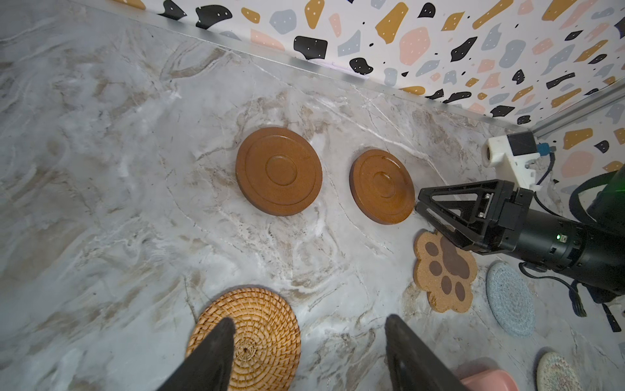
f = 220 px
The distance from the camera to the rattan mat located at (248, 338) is 21.2 centimeters.
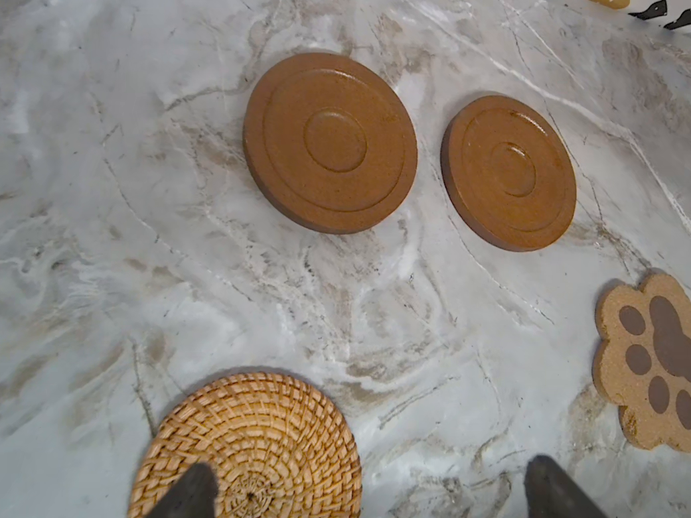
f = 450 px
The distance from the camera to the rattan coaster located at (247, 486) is 21.9 centimeters.
